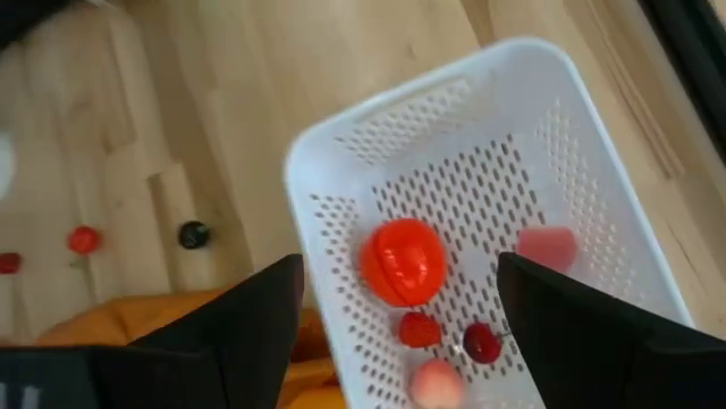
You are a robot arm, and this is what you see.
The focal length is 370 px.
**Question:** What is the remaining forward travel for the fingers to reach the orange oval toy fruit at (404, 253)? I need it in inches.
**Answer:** About 3.6 inches along the axis.

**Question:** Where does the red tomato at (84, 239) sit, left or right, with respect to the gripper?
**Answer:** The answer is left.

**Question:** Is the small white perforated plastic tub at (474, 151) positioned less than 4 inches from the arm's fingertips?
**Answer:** No.

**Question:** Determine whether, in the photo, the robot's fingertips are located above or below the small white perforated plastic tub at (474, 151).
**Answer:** In the photo, the robot's fingertips are below the small white perforated plastic tub at (474, 151).

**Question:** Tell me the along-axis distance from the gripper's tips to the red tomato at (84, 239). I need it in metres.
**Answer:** Around 0.206 metres to go.

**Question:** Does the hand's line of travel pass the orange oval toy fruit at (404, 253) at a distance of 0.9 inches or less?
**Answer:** No.

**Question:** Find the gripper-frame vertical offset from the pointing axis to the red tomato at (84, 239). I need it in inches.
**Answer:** The gripper's vertical error to the red tomato at (84, 239), expressed in its own frame, is 3.6 inches down.

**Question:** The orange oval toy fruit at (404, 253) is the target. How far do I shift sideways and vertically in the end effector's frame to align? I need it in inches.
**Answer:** Go 0.3 inches to the right and 1.7 inches down.

